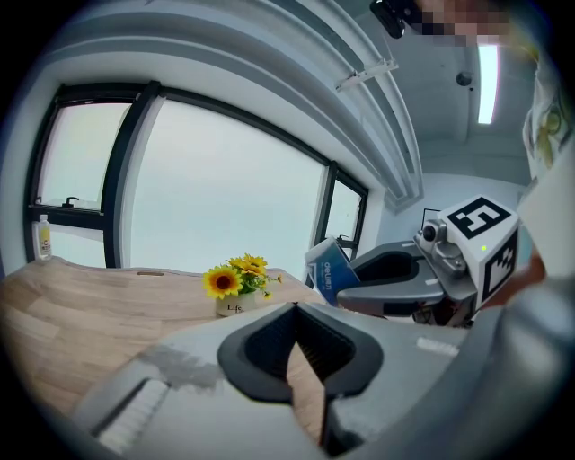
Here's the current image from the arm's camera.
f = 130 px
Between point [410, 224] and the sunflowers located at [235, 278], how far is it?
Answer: About 270.4 centimetres
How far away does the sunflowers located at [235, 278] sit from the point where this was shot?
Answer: About 31.7 centimetres
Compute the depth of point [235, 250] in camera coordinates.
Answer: About 95.0 centimetres
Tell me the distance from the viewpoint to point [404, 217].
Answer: About 195.0 centimetres
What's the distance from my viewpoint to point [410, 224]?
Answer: About 187.1 centimetres
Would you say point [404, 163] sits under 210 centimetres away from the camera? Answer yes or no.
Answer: Yes
